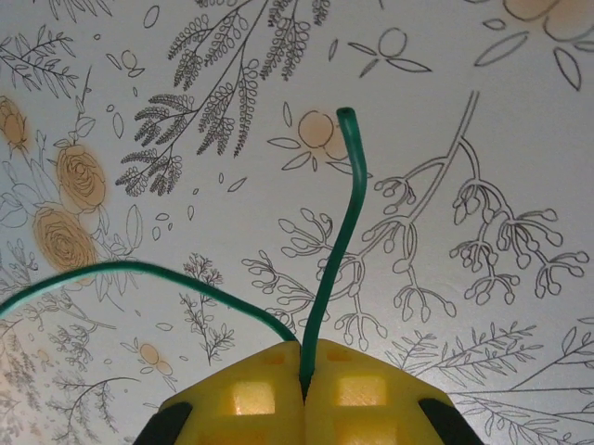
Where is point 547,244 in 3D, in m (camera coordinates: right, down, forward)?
(0.063, 0.006, 0.091)

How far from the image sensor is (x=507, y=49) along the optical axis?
3.14 inches

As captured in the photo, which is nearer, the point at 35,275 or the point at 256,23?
the point at 256,23

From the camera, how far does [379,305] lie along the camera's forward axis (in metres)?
0.117

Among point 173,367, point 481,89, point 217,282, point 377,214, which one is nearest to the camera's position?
point 481,89

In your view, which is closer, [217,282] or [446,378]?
[446,378]

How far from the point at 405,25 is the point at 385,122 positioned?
2.3 centimetres

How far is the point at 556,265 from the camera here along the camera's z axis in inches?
3.65

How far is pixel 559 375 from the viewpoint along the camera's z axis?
103 millimetres

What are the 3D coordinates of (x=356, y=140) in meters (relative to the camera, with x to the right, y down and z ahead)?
(0.016, -0.022, 0.099)

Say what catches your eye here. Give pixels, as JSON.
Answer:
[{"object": "green cable", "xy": [346, 225]}]

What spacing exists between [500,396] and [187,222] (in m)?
0.120

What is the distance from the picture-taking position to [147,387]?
18.6 centimetres

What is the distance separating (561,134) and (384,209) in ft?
0.147

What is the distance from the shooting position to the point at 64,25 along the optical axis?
0.398 feet

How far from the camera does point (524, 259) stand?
0.095 meters

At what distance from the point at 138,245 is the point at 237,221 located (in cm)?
5.1

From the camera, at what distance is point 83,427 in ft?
0.765
